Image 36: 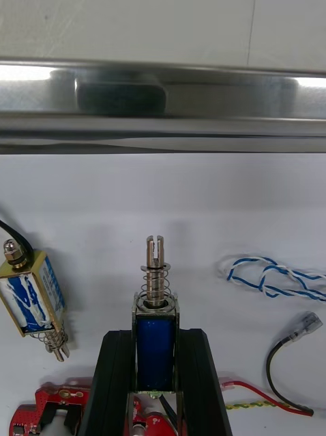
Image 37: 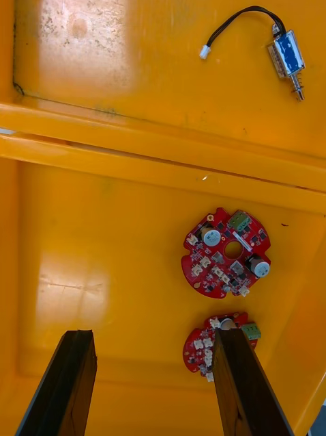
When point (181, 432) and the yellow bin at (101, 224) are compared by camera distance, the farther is point (181, 432).
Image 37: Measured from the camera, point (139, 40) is 20.1 cm away.
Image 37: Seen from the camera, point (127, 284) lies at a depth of 28.2 cm.
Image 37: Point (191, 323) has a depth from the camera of 30.6 cm.
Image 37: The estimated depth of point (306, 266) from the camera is 29.0 cm.
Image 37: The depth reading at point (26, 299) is 28.3 cm.
